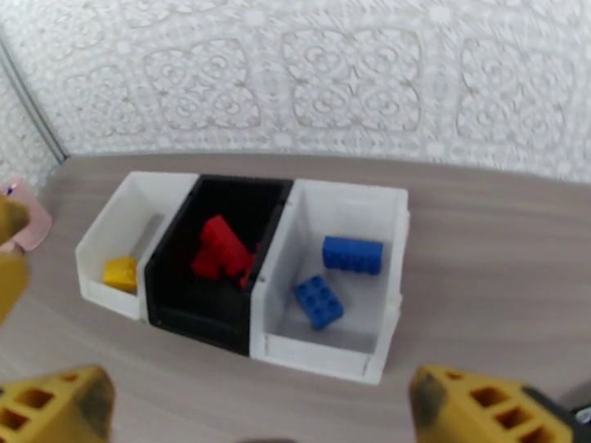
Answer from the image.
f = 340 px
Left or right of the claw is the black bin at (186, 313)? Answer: Left
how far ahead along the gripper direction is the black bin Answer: 18.9 cm
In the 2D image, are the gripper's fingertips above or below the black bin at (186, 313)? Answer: Below
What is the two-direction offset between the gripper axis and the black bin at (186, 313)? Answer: Left: 7.9 cm; down: 14.3 cm
